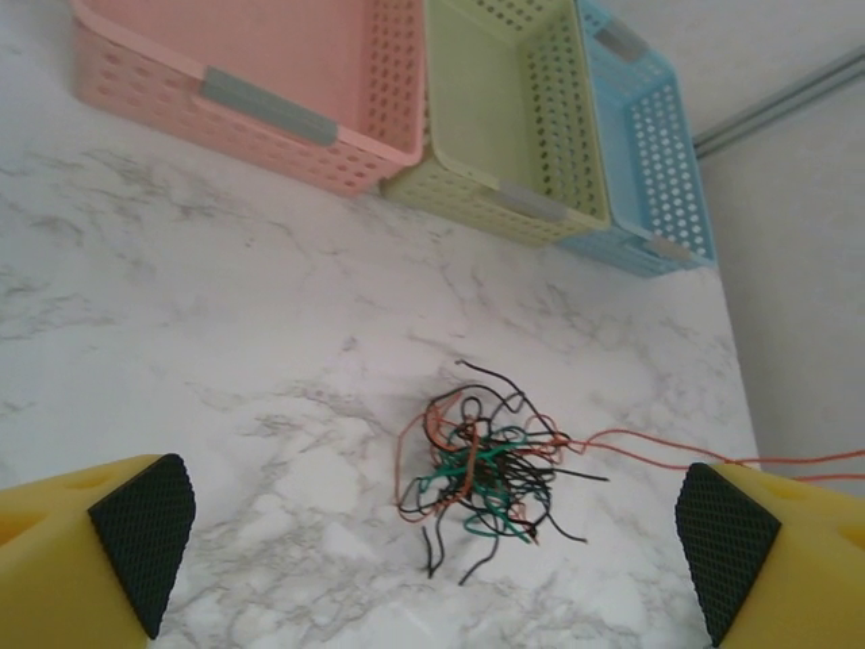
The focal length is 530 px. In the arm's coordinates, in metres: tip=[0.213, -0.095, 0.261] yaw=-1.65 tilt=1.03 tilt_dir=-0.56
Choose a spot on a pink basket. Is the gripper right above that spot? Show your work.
Pink basket: pixel (304, 88)
Going straight down, the gripper lands at: (155, 505)
Offset right in the picture ≈ 0.050 m
Offset up in the picture ≈ 0.316 m
Picture right, in the arm's axes = (cos(yaw), sin(yaw)) = (cos(-1.65), sin(-1.65)) = (-0.079, -0.997)
Picture up, in the arm's axes = (-sin(yaw), cos(yaw)) = (0.997, -0.079)
Move = offset right · picture right + offset up · picture up = 0.050 · (-0.079, -0.997) + 0.316 · (0.997, -0.079) = (0.311, -0.075) m
Goal = tip + move = (0.213, -0.095) + (0.311, -0.075) = (0.524, -0.170) m
Distance to move = √(0.311² + (-0.075)²) = 0.320 m
Lined up (within 0.02 m)? 0.320 ≥ 0.02, so no
